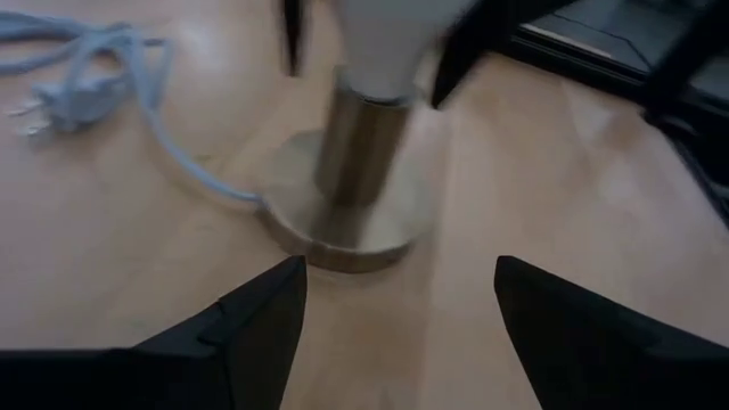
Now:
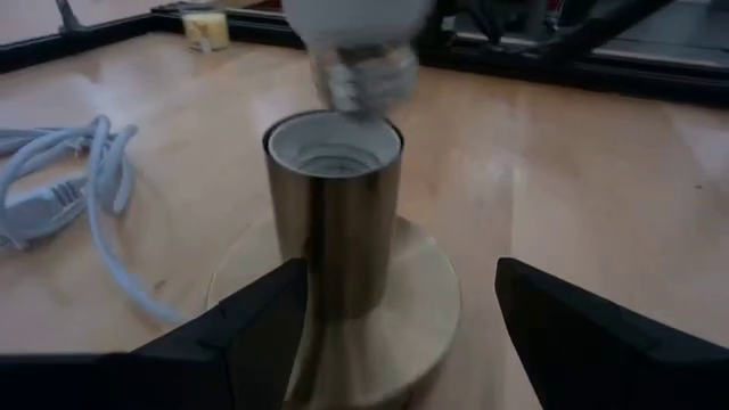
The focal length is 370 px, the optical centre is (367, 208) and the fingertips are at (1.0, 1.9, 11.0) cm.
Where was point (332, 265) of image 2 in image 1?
[352, 169]
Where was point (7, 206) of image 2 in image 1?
[75, 89]
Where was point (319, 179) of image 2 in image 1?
[368, 107]
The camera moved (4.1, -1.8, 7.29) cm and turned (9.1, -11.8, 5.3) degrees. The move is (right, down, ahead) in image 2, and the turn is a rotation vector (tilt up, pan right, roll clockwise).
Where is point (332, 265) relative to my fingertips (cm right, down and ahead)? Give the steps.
Match in image 1: (352, 169)
Lens distortion: small
Corrected for the turn = (352, 169) rotated by (-9.1, 11.8, -5.3) degrees = (428, 226)
Disparity in x = 428 − 332 = 96 px
Pixels from centre = 428 − 367 = 61 px
Depth = (focal length × move right − pixels from centre × move ahead) ÷ disparity = (370 × 4.1 − 61 × 7.29) ÷ 96 = (1517 − 444.69) ÷ 96 = 1072.31 ÷ 96 = 11.2 cm
Right of the camera = (x − centre x) × depth ÷ focal length = (332 − 367) × 11.2 ÷ 370 = -1.1 cm
Down from the camera = (y − centre y) × depth ÷ focal length = (265 − 208) × 11.2 ÷ 370 = 1.7 cm
Offset = (right, down, depth) − fingertips = (-1.1, 1.7, 11.2) − (1.0, 1.9, 11.0) = (-2.1, -0.2, 0.2) cm
Is that point where the fingertips would close? maybe
